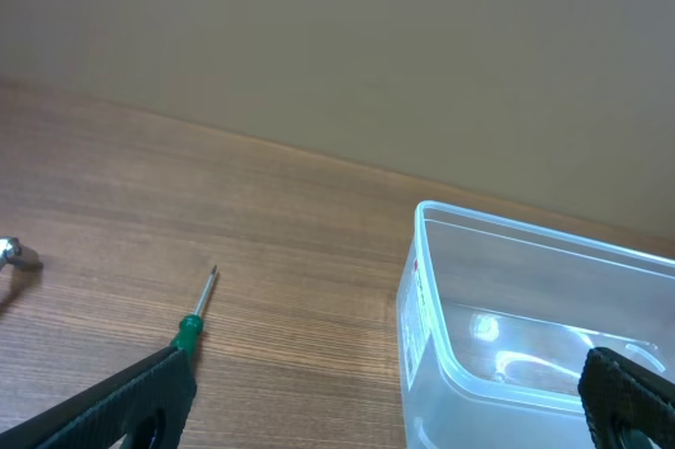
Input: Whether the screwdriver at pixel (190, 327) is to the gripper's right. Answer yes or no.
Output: no
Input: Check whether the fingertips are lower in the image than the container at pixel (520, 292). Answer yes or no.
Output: yes
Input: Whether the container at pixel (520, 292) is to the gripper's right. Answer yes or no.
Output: yes
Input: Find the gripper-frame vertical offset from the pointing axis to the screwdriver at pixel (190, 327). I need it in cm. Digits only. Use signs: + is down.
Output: 11.3
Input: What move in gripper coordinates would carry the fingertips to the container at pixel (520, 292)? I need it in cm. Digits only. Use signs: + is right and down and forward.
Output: 12.2, 15.6, 24.5
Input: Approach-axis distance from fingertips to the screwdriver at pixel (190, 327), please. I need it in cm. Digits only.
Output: 14.5
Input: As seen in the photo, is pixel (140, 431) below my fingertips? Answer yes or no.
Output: yes
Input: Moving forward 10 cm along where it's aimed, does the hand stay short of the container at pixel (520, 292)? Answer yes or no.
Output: yes
